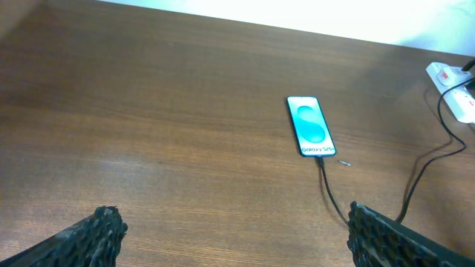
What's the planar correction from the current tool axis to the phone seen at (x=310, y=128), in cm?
15.3 cm to the right / 14.3 cm down

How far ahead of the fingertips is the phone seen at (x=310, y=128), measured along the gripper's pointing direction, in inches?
~15.5 in

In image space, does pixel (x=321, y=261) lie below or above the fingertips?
below

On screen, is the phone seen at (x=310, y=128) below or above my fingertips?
above

